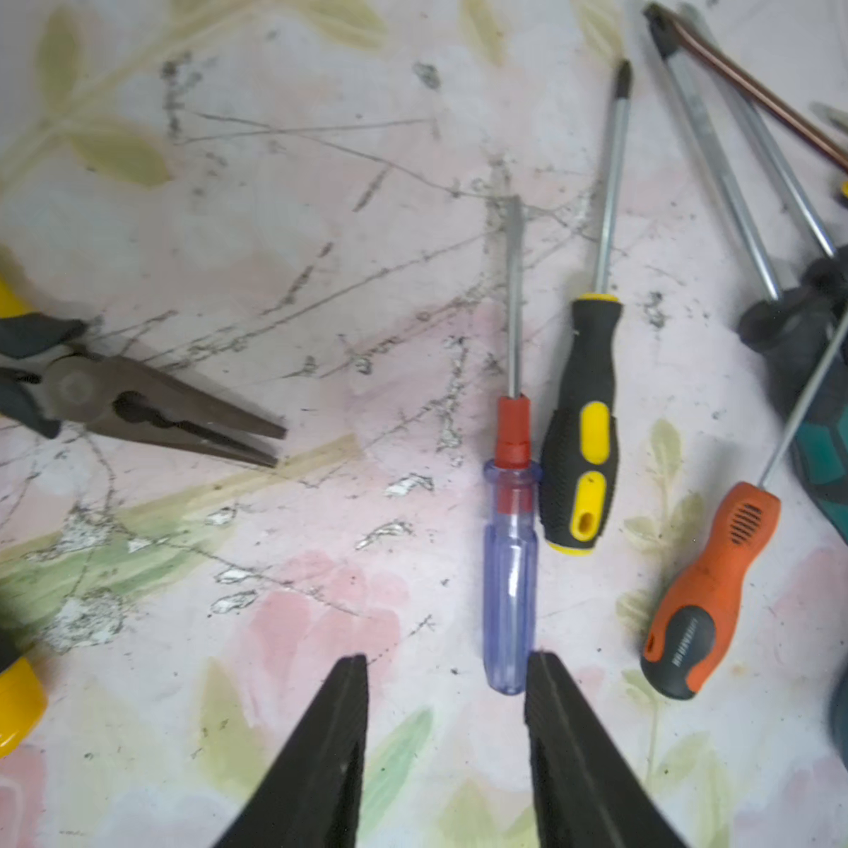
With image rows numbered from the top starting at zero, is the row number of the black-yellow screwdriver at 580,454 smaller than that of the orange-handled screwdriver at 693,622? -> yes
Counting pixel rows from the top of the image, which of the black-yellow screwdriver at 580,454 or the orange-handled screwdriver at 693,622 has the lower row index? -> the black-yellow screwdriver
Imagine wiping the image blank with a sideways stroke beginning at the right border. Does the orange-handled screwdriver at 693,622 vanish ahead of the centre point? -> yes
